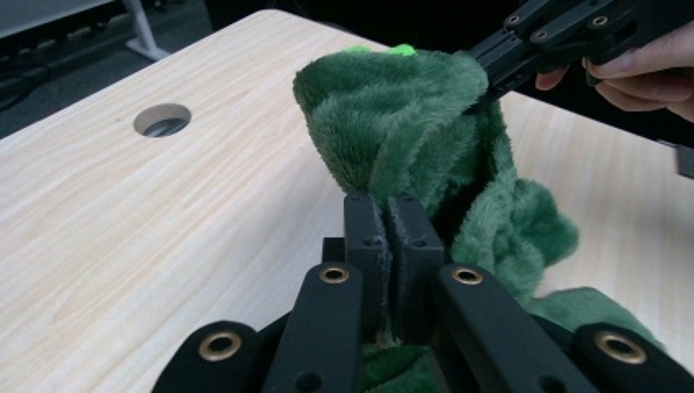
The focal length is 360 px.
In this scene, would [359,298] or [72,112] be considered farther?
[72,112]

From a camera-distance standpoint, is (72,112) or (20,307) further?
(72,112)

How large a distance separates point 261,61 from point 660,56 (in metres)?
0.349

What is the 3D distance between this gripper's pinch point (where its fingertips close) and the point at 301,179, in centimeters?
18.4

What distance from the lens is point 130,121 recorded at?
322mm

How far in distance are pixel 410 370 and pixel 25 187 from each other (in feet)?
0.996

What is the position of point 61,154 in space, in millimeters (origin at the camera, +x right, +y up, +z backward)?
(-236, 35, -291)

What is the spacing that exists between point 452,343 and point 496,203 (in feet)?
0.282

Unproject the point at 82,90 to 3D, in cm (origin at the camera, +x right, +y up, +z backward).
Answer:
(-103.0, 41.2, -137.0)

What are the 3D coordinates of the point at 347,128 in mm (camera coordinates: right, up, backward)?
(0, 22, -115)

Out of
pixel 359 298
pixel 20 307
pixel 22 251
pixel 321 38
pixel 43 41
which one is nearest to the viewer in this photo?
pixel 359 298

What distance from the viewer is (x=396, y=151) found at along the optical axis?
9.9 cm

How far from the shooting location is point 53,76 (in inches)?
55.77

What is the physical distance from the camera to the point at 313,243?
25.1 centimetres

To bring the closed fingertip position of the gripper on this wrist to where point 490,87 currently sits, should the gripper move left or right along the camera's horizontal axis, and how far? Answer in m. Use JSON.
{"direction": "right", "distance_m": 0.061}

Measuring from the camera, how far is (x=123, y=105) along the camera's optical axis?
33.6 centimetres

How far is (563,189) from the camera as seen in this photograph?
0.303 metres

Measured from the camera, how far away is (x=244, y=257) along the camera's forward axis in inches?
9.45

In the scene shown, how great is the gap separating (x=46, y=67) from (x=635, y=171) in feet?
6.374

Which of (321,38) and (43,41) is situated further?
(43,41)

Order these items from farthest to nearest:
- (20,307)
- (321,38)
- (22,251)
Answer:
(321,38)
(22,251)
(20,307)

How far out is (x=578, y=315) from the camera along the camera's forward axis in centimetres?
19.5

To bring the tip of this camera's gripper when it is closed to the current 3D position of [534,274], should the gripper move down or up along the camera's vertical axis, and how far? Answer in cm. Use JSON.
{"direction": "down", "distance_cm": 2.9}

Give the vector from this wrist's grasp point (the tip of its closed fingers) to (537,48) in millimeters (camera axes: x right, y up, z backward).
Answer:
(79, 77, -51)

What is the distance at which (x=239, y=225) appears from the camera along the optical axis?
257 mm

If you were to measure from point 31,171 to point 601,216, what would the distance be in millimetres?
455

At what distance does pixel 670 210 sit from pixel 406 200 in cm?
32.1
